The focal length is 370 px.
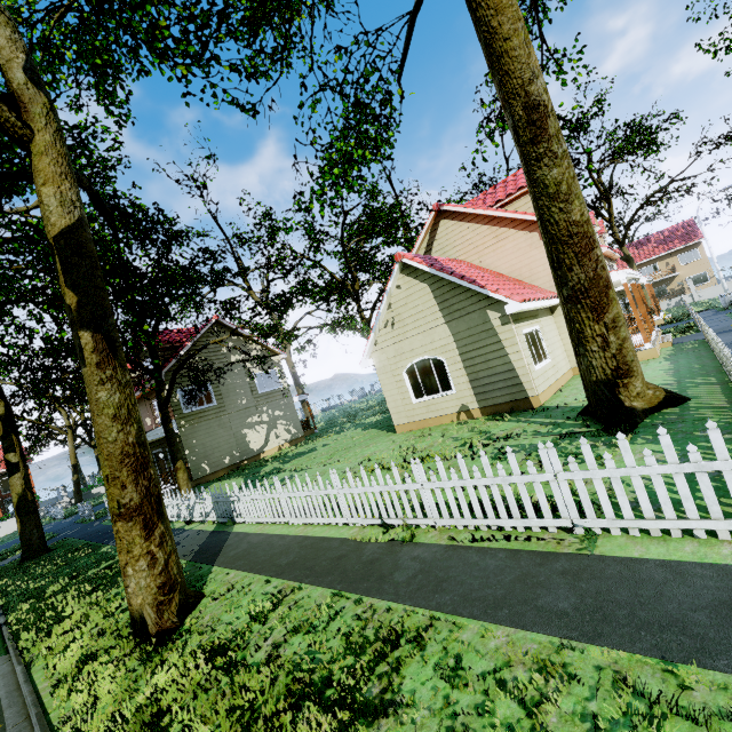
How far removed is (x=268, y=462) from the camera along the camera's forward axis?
2030 cm

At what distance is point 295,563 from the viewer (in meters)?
6.16

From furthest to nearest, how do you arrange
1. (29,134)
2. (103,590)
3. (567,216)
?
(103,590)
(567,216)
(29,134)

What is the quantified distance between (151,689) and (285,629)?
1.55 meters

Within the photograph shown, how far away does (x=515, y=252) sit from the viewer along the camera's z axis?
16000mm

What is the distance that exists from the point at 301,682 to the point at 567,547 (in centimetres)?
319

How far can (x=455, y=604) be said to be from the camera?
3.87 metres

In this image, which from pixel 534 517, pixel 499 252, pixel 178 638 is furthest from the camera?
pixel 499 252

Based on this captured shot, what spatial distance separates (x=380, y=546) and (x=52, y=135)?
868 centimetres

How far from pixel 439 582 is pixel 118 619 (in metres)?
5.93

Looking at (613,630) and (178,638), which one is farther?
(178,638)

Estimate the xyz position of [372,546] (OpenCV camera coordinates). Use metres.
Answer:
(0.10, 2.88, 5.86)

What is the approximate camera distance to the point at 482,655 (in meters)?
3.15

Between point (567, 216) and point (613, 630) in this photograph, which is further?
point (567, 216)

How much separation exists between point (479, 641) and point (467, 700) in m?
0.57

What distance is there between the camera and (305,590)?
5.17 metres

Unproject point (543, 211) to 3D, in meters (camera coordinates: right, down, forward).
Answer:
(3.75, -3.27, 7.72)

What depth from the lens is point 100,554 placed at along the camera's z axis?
11711 mm

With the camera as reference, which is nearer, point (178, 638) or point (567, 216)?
point (178, 638)

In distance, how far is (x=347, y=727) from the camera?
291 centimetres

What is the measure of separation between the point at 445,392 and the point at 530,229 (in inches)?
318

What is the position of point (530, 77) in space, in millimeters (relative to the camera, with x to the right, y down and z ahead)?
(3288, -5785, 7332)

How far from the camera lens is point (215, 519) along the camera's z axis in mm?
10734
